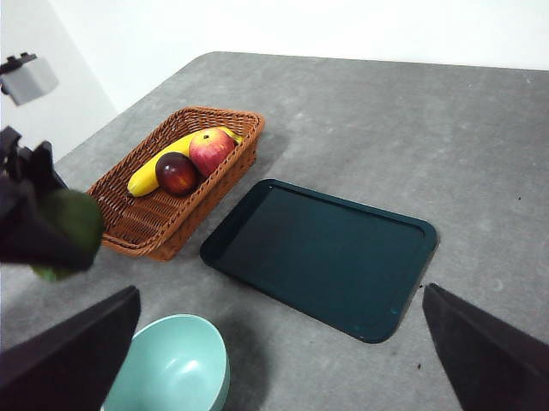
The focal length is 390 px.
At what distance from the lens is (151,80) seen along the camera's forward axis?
3.864 feet

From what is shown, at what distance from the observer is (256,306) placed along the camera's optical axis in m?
0.445

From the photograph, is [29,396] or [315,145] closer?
[29,396]

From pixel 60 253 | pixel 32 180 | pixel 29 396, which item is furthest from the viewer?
pixel 32 180

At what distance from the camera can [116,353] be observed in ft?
0.354

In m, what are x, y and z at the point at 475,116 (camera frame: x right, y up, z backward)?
(0.294, 0.133, -0.589)

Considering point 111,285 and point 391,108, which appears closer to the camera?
point 111,285

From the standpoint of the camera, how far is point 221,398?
34.5cm

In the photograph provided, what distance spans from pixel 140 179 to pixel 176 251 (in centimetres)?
14.6

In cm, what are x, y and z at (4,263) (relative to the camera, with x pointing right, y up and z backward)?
(-19.5, -4.2, -27.3)

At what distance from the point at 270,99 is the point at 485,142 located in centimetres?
40.3

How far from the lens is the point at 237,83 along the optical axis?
2.829 feet

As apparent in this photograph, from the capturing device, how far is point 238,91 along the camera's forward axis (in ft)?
2.746

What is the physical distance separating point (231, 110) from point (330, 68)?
280mm

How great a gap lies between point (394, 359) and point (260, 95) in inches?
23.24

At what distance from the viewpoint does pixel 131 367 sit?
38.5 centimetres

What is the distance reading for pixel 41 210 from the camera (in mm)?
288

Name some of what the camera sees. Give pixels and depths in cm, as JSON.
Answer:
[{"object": "dark tray", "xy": [322, 258], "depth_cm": 46.6}]
